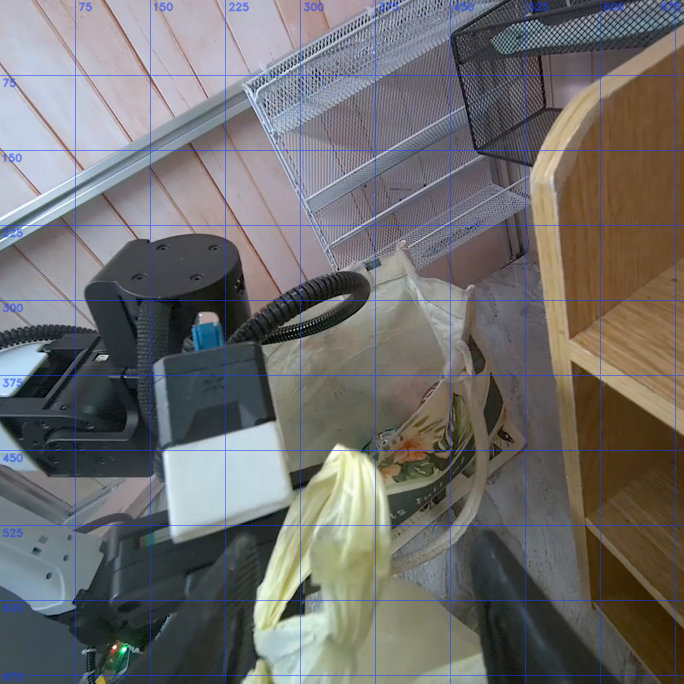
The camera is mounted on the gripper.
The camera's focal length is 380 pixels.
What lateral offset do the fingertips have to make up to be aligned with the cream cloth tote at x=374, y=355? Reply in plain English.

The off-center distance of the cream cloth tote at x=374, y=355 from the gripper centerline is 2.1 centimetres to the right.

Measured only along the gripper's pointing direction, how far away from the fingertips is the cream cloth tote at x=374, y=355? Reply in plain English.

Along the tool axis, the cream cloth tote at x=374, y=355 sits beyond the tool tip by 37.1 centimetres.

